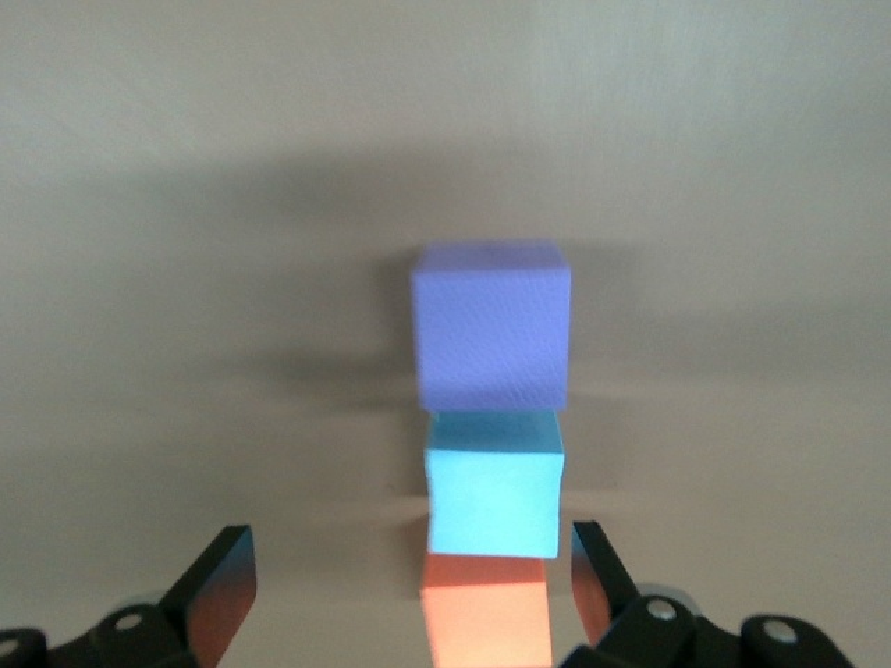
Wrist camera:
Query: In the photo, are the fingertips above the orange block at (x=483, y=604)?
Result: Yes.
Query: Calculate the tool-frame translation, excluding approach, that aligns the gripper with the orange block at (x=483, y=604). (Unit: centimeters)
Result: Shift 3.0 cm right and 9.3 cm down.
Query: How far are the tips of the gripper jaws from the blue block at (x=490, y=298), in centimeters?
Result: About 9.7 cm.
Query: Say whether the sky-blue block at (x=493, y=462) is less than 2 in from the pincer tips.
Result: No
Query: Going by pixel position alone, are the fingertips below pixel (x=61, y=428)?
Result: Yes.
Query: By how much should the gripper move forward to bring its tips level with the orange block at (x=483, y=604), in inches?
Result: Still 4.2 in.
